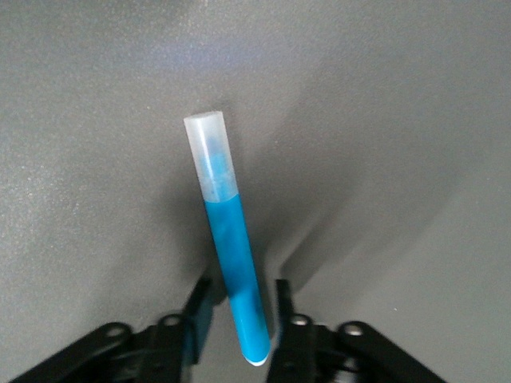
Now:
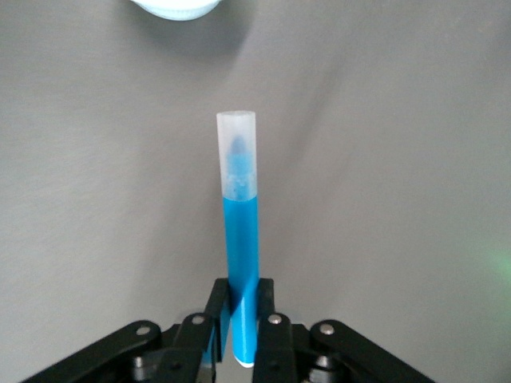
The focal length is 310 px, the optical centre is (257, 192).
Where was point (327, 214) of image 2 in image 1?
hidden
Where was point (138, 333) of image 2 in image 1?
on the gripper
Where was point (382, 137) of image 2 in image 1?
[467, 205]
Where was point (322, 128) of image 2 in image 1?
[362, 170]
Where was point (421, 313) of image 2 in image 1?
out of view
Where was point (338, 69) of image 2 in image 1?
[414, 56]
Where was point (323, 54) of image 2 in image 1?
[390, 19]
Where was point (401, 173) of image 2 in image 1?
[484, 272]
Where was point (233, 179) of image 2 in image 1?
moved
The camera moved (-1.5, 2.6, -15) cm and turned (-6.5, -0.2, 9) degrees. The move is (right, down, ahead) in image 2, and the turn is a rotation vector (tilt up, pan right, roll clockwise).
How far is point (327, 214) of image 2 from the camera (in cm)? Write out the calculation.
In image 1: hidden, so can't triangulate
Estimated depth ~ 33.7 cm
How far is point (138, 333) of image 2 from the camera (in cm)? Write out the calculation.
In image 1: it moves with the camera, so can't triangulate
Estimated depth ~ 10.8 cm
